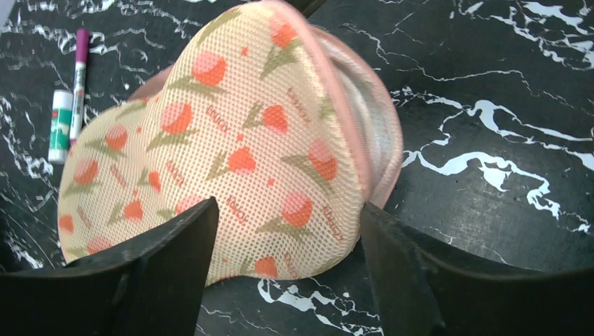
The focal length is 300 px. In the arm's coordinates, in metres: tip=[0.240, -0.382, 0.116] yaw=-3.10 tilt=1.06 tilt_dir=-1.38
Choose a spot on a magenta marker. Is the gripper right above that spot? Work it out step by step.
Magenta marker: at (81, 33)
Where the gripper would land: (301, 211)
Gap right in the picture ≈ -0.284 m
Gap up in the picture ≈ 0.214 m
Picture right, in the arm's axes = (cos(yaw), sin(yaw)) = (cos(-3.10), sin(-3.10)) = (-0.999, -0.042)
Picture up, in the arm's axes = (-sin(yaw), cos(yaw)) = (0.042, -0.999)
Move = gap right * picture right + gap up * picture up = -0.284 * (-0.999, -0.042) + 0.214 * (0.042, -0.999) = (0.293, -0.202) m
New position = tip + move = (0.240, -0.382) + (0.293, -0.202) = (0.533, -0.584) m
Distance to move = sqrt(0.293^2 + (-0.202)^2) = 0.356 m
Lined up (within 0.02 m)? 0.356 >= 0.02, so no
